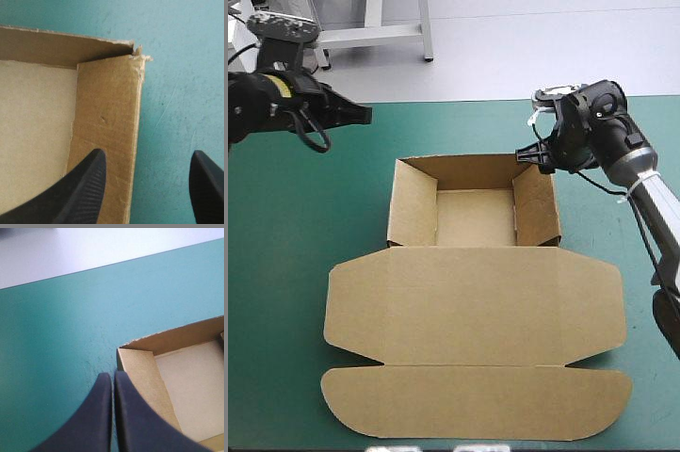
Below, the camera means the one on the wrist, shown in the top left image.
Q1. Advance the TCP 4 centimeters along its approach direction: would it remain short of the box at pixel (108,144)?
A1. Yes.

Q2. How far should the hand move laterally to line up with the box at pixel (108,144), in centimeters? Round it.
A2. Close to 3 centimeters to the left.

